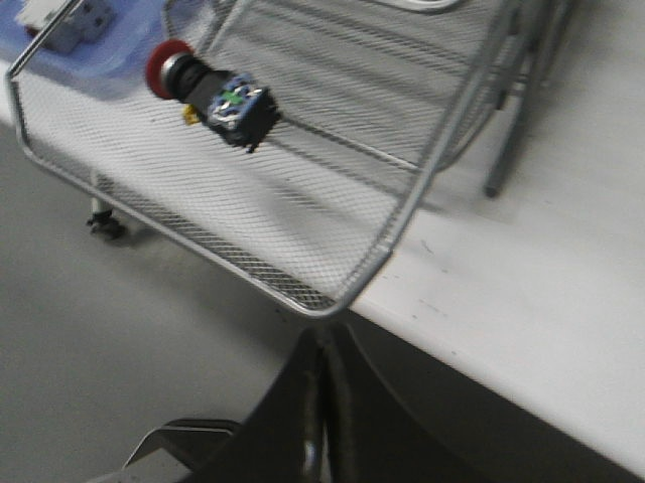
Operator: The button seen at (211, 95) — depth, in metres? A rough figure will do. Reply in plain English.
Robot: About 0.28 meters from the camera.
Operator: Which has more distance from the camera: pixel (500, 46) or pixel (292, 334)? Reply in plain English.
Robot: Pixel (292, 334), it's more distant.
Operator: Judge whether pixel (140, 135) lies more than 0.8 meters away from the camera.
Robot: no
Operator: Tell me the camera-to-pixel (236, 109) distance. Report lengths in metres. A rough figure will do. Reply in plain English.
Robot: It's roughly 0.27 meters from the lens.
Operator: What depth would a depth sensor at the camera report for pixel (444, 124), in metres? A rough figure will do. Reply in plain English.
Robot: Around 0.24 meters.
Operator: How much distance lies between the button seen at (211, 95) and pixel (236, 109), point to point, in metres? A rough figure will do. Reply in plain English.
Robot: It's about 0.02 meters.
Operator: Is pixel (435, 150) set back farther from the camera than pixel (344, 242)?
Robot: no
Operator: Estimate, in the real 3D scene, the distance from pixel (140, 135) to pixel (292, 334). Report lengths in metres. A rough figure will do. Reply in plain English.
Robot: Best guess: 0.73 meters.
